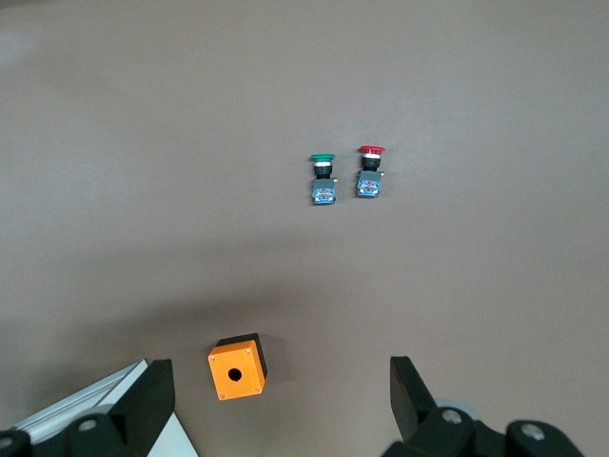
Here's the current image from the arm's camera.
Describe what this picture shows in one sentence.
A plain grey-beige surface holds an orange and black box with a round hole and two small blue-based parts with coloured caps, with black gripper parts at the bottom edge.
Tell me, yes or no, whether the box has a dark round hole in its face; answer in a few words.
Yes, it does.
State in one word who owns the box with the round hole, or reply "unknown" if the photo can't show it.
Unknown
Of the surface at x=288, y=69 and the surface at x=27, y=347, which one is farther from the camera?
The surface at x=27, y=347.
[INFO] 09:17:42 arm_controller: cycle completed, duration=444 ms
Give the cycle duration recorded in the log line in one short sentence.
The recorded cycle duration is 444 ms.
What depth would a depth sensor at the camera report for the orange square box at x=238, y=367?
582 mm.
